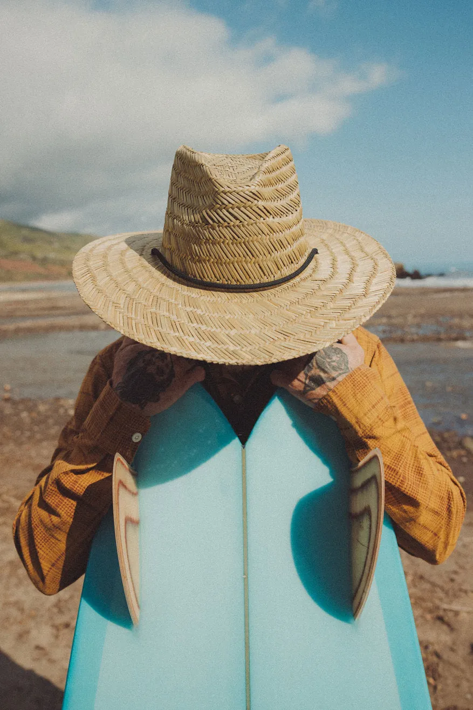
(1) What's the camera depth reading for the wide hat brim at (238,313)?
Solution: about 28.2 inches
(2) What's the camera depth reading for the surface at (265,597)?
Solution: about 27.4 inches
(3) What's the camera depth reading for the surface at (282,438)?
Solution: about 29.5 inches
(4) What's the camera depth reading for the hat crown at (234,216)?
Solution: about 28.1 inches
